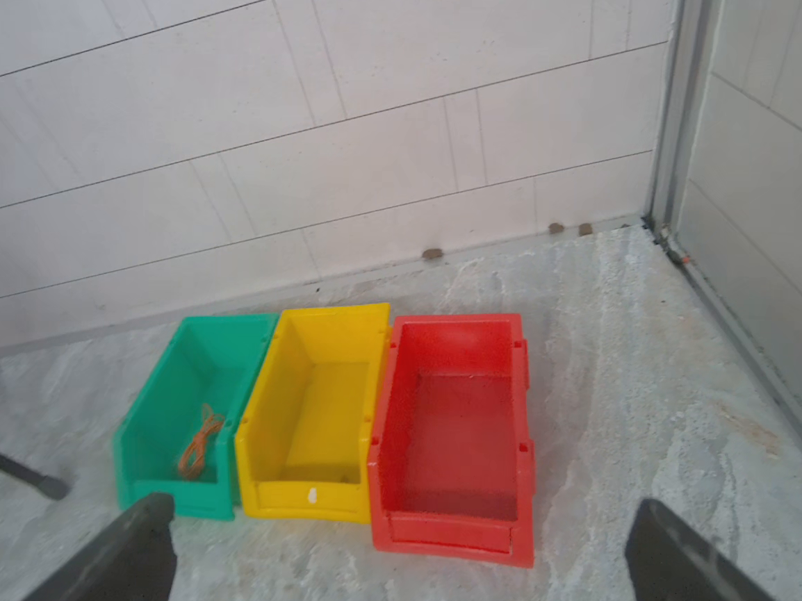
1. can u tell if the yellow bin at (306, 422) is left or right of gripper
I'd say left.
2. From this vantage point, how far off is the yellow bin at (306, 422)? Give it in centimeters.
49.3cm, roughly.
3. Is the red bin at (449, 442) left or right of the gripper, and by how much? Give it in centimeters.
It's 4.9cm right.
4. how much further does the gripper need to advance to be level with the red bin at (449, 442)
Give it in centimeters.
Approximately 25.6cm.
